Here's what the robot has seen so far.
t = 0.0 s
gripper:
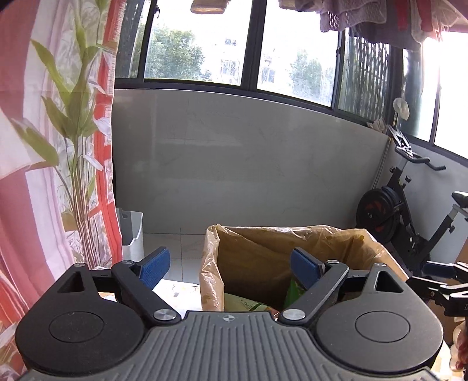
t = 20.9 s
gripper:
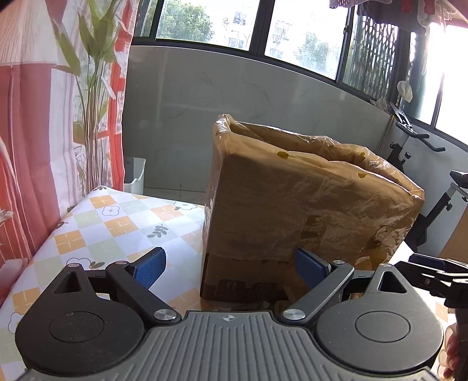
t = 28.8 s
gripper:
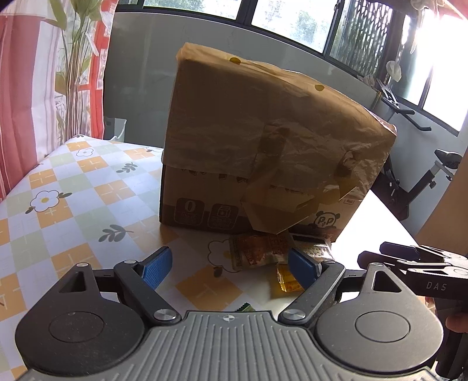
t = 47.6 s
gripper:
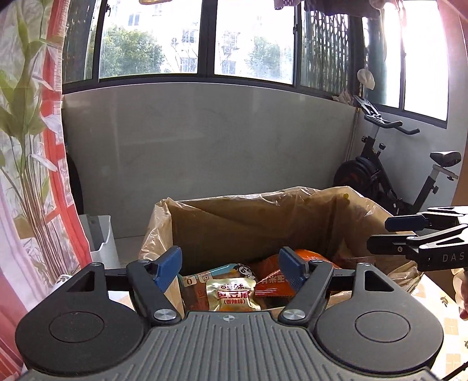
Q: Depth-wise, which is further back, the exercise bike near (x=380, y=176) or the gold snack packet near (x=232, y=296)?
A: exercise bike
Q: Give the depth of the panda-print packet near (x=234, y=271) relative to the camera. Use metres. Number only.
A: 0.26
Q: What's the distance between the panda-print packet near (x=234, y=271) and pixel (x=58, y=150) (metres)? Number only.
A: 0.58
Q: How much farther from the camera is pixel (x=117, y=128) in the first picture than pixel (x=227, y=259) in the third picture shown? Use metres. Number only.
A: 0.91
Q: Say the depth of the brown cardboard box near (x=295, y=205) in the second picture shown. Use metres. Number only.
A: 0.21
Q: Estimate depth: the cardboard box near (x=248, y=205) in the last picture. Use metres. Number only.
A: 0.31
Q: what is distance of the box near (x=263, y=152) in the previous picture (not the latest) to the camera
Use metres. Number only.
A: 0.24
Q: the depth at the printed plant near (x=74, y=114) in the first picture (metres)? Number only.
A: 0.38
